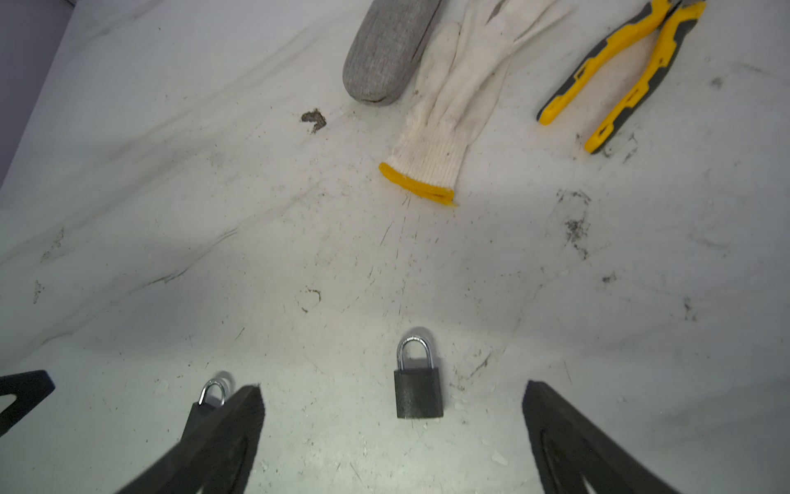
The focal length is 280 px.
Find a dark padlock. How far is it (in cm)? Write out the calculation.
Pixel: (418, 388)
Opposite edges: (394, 378), (439, 375)
Span in the image = √((439 - 394)² + (378 - 375)²) = 45 px
Real span ≈ 3.1 cm
Distance from the camera = focal length · real span / span in the image = 280 · 3.1 / 45 = 19.3 cm
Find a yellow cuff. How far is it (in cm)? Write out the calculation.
Pixel: (440, 194)
Opposite edges: (379, 170), (452, 199)
Span in the image = √((452 - 379)² + (199 - 170)²) = 79 px
Real span ≈ 6.7 cm
Distance from the camera = focal length · real span / span in the image = 280 · 6.7 / 79 = 23.7 cm
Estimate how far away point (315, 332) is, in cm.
23.1
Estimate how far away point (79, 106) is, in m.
0.408
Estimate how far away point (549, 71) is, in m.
0.229
